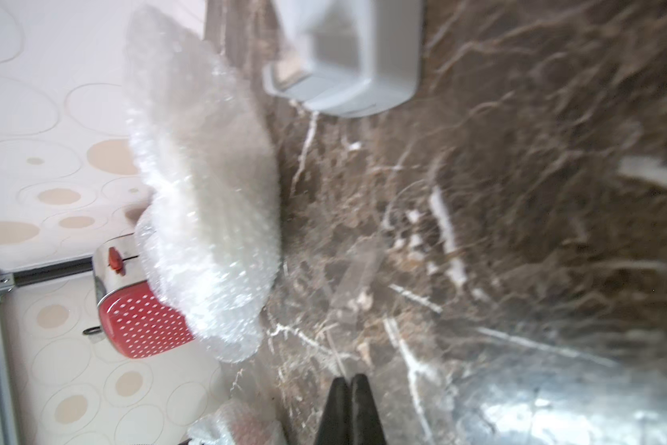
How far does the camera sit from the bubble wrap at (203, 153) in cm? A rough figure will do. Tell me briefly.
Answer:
In this image, the depth of the bubble wrap at (203, 153) is roughly 17 cm.
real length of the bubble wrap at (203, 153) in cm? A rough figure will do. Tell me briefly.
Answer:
The length of the bubble wrap at (203, 153) is about 27 cm.
